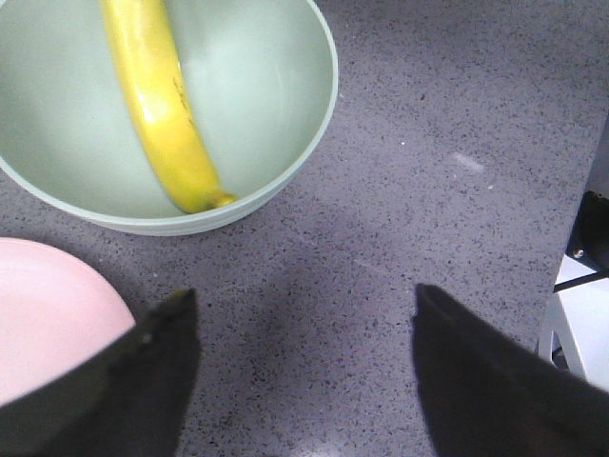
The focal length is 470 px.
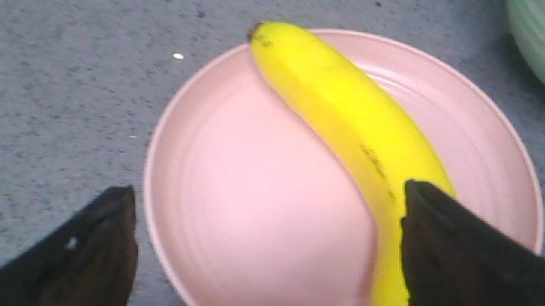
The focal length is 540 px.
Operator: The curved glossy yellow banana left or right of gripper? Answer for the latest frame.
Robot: right
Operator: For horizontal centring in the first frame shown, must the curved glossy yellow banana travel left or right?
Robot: right
